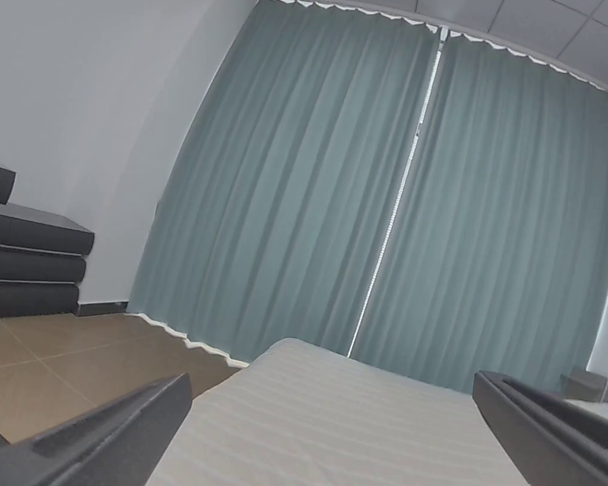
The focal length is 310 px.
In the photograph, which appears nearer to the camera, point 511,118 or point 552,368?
point 552,368

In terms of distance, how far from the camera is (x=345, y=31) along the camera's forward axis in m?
2.139

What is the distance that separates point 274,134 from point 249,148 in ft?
0.693

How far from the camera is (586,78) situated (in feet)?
5.542

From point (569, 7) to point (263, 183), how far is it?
246.0 cm

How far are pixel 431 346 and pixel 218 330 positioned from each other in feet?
4.652

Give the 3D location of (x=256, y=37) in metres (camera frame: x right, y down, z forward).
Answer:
(-0.433, -1.726, 2.280)

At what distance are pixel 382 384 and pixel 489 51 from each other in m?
2.487

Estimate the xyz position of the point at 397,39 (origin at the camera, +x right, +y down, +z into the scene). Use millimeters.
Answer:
(705, -1591, 2042)

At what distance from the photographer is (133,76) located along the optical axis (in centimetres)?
189.2

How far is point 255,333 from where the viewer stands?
2.016m

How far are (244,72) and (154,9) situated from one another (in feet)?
2.833

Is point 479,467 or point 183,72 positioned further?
point 183,72

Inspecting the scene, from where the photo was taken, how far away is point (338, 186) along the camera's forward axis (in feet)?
6.583

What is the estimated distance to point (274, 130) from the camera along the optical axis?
2.145 metres

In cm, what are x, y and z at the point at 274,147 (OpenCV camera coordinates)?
(-21.9, -67.6, 212.9)

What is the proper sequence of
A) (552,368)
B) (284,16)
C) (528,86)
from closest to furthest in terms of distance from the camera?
(552,368) → (528,86) → (284,16)

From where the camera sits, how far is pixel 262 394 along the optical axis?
2.947 feet

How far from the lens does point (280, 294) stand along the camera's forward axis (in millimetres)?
2011

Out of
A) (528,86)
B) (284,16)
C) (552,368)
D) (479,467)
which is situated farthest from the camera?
(284,16)

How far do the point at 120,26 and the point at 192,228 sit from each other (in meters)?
1.524

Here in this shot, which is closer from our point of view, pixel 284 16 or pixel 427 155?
pixel 427 155

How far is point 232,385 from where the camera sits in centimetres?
89.3
